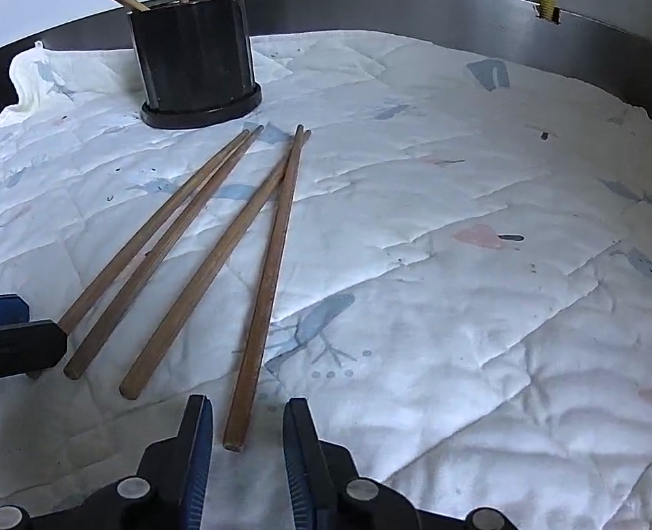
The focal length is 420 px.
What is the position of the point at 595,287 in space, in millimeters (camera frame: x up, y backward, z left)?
(-8, -174, -134)

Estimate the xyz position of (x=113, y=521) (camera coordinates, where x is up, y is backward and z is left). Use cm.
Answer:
(-4.5, -5.6, 3.6)

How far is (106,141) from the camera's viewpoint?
32.1cm

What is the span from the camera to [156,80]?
311 mm

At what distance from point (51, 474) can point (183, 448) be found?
0.07 meters

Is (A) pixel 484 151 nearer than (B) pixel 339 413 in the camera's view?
No

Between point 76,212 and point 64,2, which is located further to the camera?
point 64,2

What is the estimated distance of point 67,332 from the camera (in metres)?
0.15

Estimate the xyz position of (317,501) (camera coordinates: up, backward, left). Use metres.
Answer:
(-0.045, -0.071, 0.000)

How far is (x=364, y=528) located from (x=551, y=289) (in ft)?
0.48

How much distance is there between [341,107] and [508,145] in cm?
14.6

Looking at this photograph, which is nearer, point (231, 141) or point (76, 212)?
point (76, 212)

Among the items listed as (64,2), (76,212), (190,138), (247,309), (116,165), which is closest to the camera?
(247,309)

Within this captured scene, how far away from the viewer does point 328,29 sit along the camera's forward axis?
16.08 inches

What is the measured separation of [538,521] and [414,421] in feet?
0.17

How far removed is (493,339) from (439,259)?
49 mm

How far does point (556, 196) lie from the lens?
23.9 cm

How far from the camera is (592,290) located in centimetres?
17.3

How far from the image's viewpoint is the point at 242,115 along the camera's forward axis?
0.34 meters

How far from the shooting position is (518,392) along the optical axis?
13.4 cm

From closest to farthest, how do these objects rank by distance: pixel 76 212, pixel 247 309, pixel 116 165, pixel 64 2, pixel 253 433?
pixel 253 433
pixel 247 309
pixel 76 212
pixel 116 165
pixel 64 2

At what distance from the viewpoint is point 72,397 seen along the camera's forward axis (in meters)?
0.13
